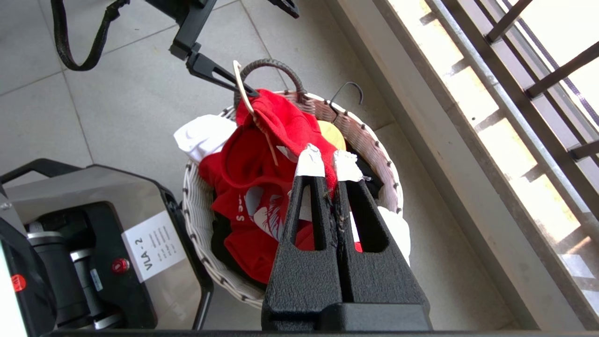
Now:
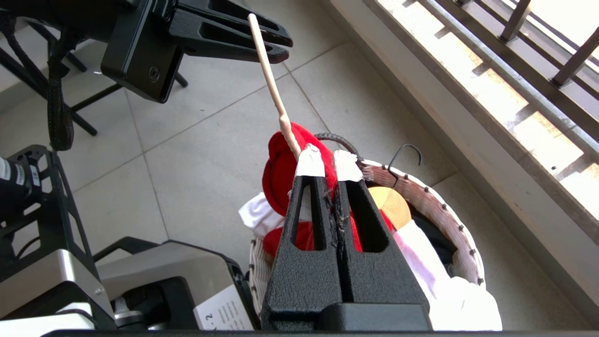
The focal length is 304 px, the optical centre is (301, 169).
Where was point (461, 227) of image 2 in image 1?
[389, 163]
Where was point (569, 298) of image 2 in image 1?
[466, 235]
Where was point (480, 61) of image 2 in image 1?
[429, 9]
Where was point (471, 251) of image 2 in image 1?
[395, 184]
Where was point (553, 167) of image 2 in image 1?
[473, 118]
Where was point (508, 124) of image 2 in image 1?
[443, 75]
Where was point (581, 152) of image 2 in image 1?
[497, 107]
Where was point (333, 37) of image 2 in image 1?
out of view
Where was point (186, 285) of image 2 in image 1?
[114, 210]
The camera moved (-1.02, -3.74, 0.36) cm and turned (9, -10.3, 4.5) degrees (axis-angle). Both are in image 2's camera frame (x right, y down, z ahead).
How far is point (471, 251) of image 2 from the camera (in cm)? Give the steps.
Match in image 1: (395, 184)
Lens distortion: small
Corrected for the turn = (395, 184) rotated by (-9, 10.3, -4.5) degrees = (465, 225)
Disparity in y = 225 - 251 = -26 px
Pixels from centre = 225 - 169 = 56 px
Depth = (focal length × move down - pixels from centre × move ahead) / disparity = (304 × (-3.74) - 56 × 0.36) / (-26) = (-1136.96 - 20.16) / (-26) = -1157.12 / (-26) = 44.5 cm
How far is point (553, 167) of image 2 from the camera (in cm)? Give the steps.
Match in image 1: (473, 118)
Lens distortion: small
Corrected for the turn = (473, 118) rotated by (-9, 10.3, -4.5) degrees = (547, 146)
Disparity in y = 146 - 167 = -21 px
Pixels from centre = 146 - 169 = -23 px
Depth = (focal length × move down - pixels from centre × move ahead) / disparity = (304 × (-3.74) - (-23) × 0.36) / (-21) = (-1136.96 - (-8.28)) / (-21) = -1128.68 / (-21) = 53.7 cm
